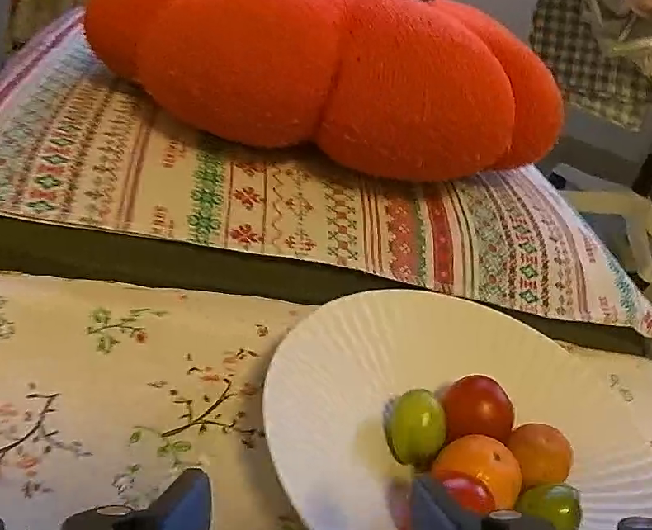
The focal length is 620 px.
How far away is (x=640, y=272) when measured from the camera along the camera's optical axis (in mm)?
1280

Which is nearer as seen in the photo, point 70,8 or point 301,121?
point 301,121

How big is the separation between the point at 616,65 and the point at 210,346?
111.7 centimetres

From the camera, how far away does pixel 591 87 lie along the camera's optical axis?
1.171 m

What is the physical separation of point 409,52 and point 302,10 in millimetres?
67

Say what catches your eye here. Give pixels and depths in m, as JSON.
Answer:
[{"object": "white ribbed plate", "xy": [353, 341], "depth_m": 0.304}, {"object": "orange", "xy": [478, 469], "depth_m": 0.249}]

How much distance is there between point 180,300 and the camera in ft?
1.049

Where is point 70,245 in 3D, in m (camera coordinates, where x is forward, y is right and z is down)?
(0.315, -0.138, -0.013)

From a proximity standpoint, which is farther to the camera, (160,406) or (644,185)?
(644,185)

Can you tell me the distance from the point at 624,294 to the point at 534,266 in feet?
0.275

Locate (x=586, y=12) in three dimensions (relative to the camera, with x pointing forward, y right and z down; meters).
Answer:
(1.083, 0.517, -0.518)

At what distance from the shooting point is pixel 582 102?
1207 millimetres

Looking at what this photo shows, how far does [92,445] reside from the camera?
243 mm

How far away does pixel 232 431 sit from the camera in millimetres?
276

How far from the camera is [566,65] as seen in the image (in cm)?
120.1

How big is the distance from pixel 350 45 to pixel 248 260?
0.138 m

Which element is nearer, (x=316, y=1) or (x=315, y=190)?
(x=316, y=1)

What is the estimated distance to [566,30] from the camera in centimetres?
116.1
